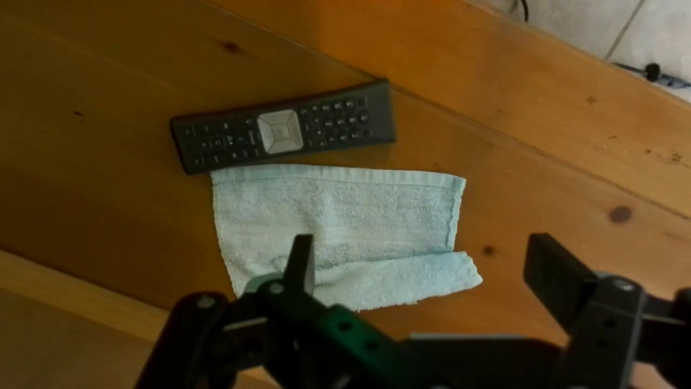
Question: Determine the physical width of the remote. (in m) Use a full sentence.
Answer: The remote measures 0.046 m across.

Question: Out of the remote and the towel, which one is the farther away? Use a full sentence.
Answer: Comparing the remote with the towel, the object at greater depth is the towel.

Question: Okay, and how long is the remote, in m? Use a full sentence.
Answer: Based on the photo, the length of the remote is estimated at 0.188 m.

